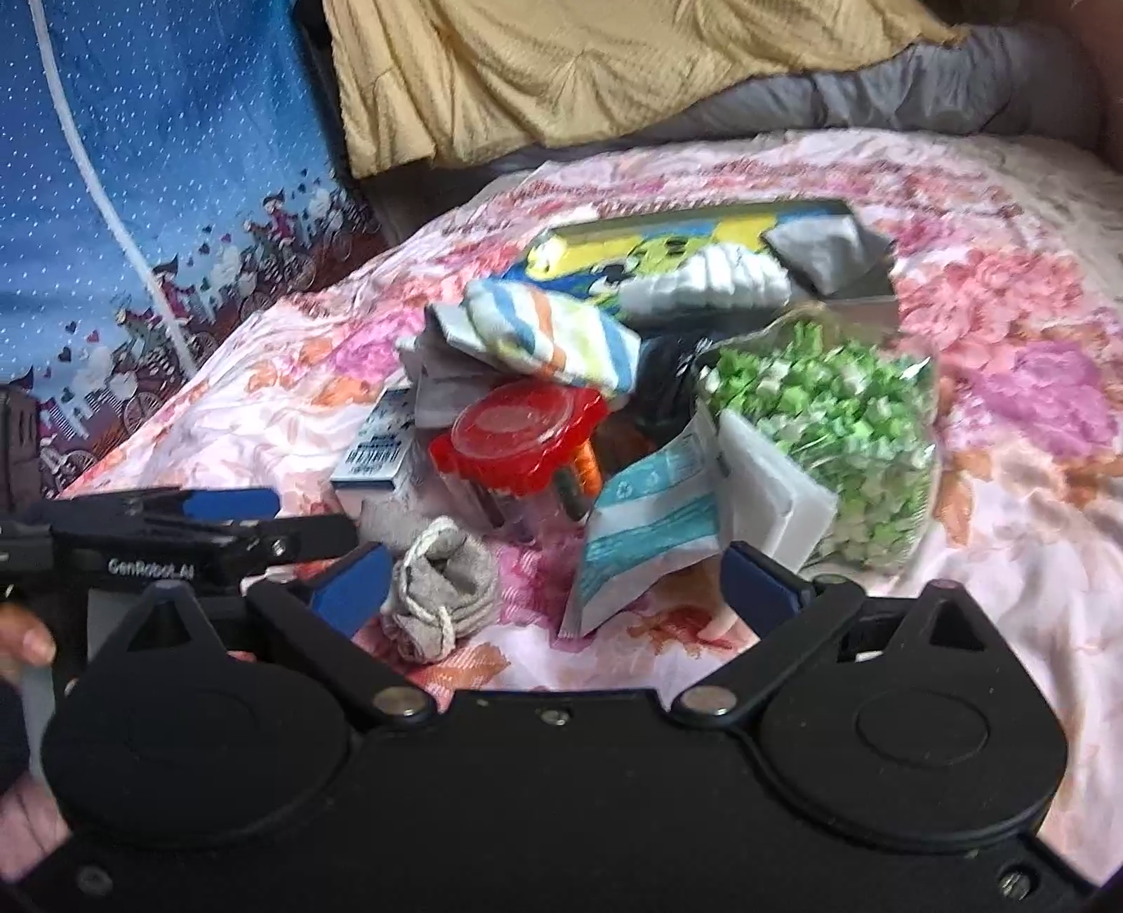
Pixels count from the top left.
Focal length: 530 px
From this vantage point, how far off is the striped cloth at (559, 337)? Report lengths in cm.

approximately 28.4 cm

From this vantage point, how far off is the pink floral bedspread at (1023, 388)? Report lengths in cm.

approximately 24.4 cm

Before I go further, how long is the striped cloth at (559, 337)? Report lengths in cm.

approximately 10.1 cm

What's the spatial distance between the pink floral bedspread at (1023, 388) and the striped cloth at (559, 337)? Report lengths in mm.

approximately 301 mm

